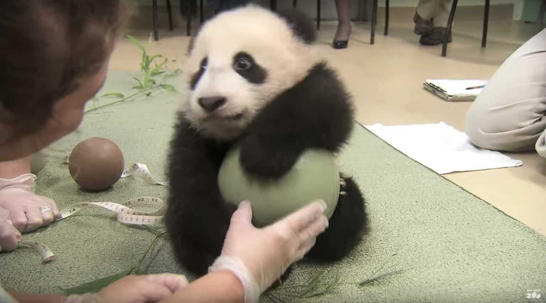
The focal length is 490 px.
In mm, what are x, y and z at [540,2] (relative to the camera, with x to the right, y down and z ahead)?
(2539, -1419, 4617)

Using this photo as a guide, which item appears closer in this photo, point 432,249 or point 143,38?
point 432,249

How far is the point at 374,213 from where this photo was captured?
3.99 ft

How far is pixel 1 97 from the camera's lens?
54cm

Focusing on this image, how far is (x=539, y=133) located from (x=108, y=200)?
1353 millimetres

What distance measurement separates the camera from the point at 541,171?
1493 millimetres

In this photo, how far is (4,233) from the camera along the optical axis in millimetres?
1014

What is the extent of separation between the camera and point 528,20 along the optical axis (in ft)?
16.0

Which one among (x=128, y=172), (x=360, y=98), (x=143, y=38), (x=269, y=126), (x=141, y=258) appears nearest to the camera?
(x=269, y=126)

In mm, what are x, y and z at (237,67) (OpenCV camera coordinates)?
(-62, -148, 855)

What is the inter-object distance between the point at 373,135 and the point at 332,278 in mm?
946

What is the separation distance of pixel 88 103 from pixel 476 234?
1759 millimetres

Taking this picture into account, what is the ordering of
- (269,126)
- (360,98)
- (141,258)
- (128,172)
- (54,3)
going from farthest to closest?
(360,98), (128,172), (141,258), (269,126), (54,3)

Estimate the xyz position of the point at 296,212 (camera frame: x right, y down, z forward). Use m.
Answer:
(0.04, 0.10, 0.80)

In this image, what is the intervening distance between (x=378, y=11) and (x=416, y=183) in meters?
3.96

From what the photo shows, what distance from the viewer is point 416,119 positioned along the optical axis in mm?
2018

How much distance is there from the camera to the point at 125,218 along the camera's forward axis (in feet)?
3.78

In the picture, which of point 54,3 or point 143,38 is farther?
point 143,38

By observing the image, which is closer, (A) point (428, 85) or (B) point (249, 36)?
(B) point (249, 36)

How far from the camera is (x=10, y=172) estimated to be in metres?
1.23

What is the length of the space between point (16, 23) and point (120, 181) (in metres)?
0.95

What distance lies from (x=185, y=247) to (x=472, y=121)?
3.91 ft

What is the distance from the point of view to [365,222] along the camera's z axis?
1045 mm
